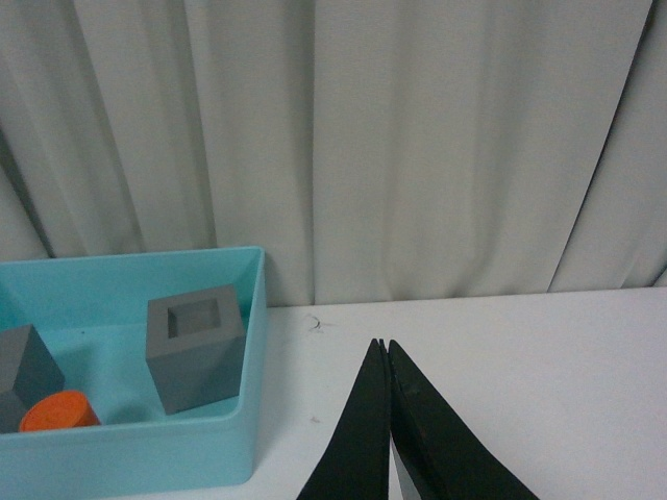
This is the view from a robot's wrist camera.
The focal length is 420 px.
Q: From the camera, how far is the spot at [13, 381]? No need to be exact.
A: 34cm
Q: From the camera's point of view, is the spot at [360, 475] or the spot at [159, 82] farther away?
A: the spot at [159, 82]
Q: Can you tell how far the spot at [274, 252] is from the camera? No need to be exact.
A: 50cm
Q: Looking at this photo, what's the depth of the spot at [589, 413]? No need to be exact.
A: 41cm
Q: the camera and the spot at [424, 331] less than 70cm apart?
A: yes
Q: What is the depth value of the spot at [398, 438]? No need to be exact.
A: 8cm
Q: Could you work out the distance between the spot at [398, 438] and the spot at [360, 475]? No need to be exact.
A: 2cm
